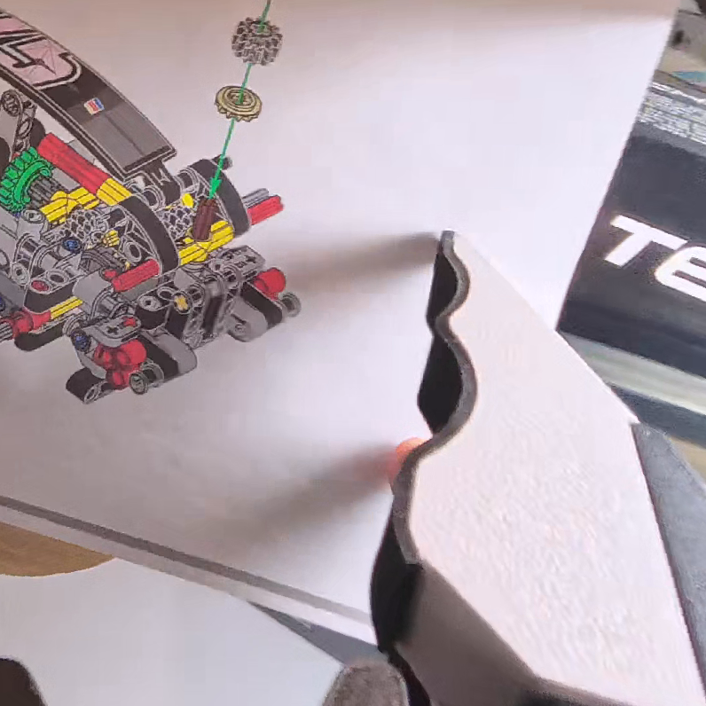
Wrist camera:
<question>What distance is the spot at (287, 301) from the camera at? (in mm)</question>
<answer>149 millimetres</answer>
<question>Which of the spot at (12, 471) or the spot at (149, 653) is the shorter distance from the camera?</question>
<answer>the spot at (12, 471)</answer>
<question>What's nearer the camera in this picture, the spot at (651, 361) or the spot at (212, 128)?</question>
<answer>the spot at (212, 128)</answer>
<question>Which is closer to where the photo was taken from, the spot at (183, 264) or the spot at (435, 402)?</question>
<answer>the spot at (435, 402)</answer>
